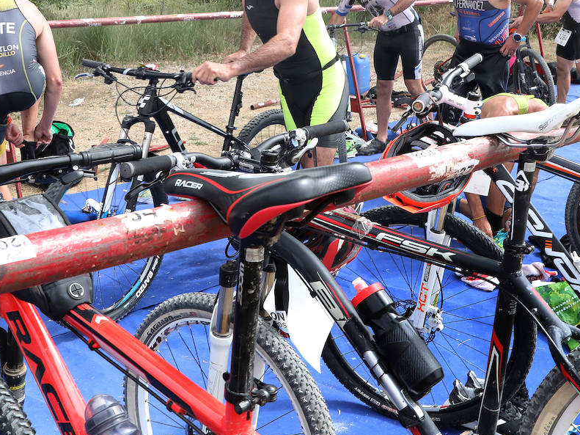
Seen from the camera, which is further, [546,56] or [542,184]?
[546,56]

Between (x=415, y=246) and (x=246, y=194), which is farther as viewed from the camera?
(x=415, y=246)

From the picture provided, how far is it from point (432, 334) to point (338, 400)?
0.50m

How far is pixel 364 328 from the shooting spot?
1.78 meters

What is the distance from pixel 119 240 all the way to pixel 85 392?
216 cm

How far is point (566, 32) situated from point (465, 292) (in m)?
5.60

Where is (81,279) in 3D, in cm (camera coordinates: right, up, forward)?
(-46, -14, 160)

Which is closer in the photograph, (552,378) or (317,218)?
(552,378)

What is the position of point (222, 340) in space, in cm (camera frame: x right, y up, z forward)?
(-14, -26, 150)

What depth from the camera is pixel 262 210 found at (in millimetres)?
1089

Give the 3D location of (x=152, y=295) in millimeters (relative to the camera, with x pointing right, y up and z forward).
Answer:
(-791, -449, 4173)

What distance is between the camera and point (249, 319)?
1.25 m

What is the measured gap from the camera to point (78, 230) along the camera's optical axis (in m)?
1.09

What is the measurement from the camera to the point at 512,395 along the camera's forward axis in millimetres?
2180

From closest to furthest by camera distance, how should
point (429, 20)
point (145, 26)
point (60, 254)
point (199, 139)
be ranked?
point (60, 254) → point (199, 139) → point (145, 26) → point (429, 20)

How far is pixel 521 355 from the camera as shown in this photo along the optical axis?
6.71 feet

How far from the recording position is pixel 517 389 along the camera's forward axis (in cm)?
215

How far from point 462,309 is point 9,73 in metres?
2.95

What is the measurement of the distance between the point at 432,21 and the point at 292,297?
14.7 m

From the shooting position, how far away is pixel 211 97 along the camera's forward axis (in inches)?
411

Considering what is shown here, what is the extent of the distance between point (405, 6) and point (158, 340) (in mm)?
5323

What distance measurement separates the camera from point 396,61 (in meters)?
7.24

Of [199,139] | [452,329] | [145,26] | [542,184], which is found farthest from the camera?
[145,26]
